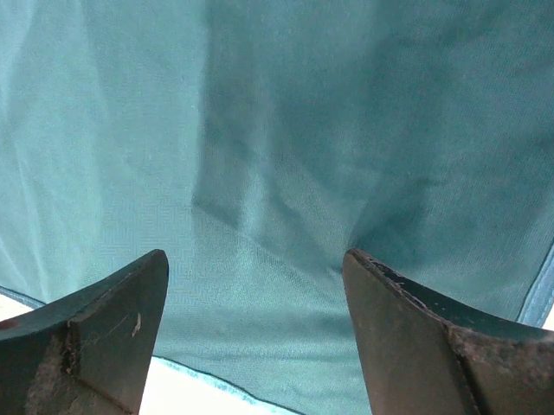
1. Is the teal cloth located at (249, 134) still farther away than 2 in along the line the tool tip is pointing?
No
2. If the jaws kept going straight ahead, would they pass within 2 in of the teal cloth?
Yes
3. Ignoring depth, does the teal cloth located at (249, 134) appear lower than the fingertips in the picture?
No
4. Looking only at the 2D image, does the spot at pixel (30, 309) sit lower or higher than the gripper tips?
Lower
